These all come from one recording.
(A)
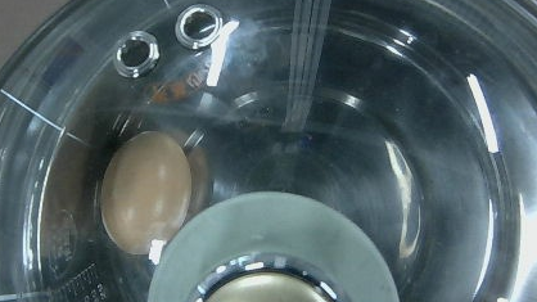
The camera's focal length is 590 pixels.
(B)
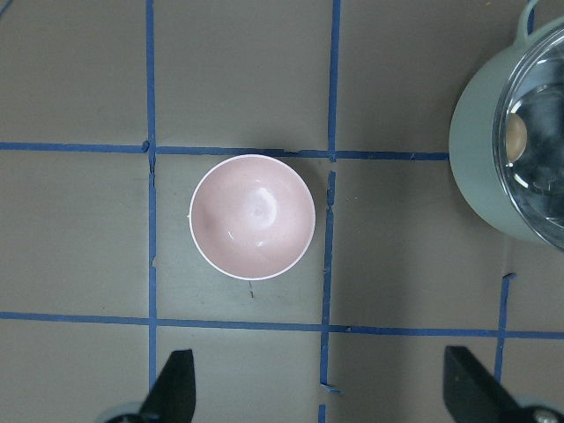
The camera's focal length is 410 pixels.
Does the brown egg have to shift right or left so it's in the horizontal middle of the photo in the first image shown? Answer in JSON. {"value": "right"}
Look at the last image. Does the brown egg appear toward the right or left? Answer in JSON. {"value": "right"}
